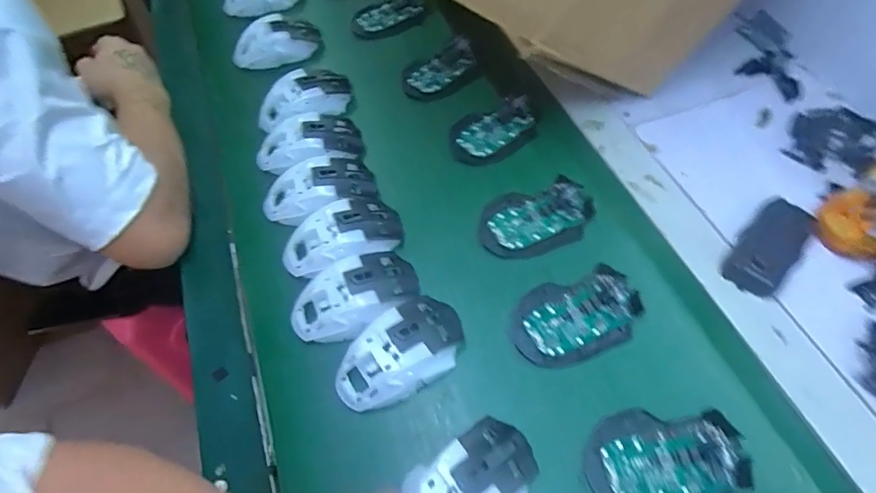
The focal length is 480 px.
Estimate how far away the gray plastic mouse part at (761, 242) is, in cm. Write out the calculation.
Edges: (797, 206), (739, 289)
True size ≈ 9.5 cm
Size in the image = √((797 - 739)² + (289 - 206)²) = 101 px
Depth = focal length · true size / size in the image = 480 · 9.5 / 101 = 45.1 cm
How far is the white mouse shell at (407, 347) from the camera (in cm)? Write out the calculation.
Edges: (335, 390), (458, 316)
True size ≈ 12.3 cm
Size in the image = √((458 - 335)² + (390 - 316)²) = 144 px
Depth = focal length · true size / size in the image = 480 · 12.3 / 144 = 41.0 cm
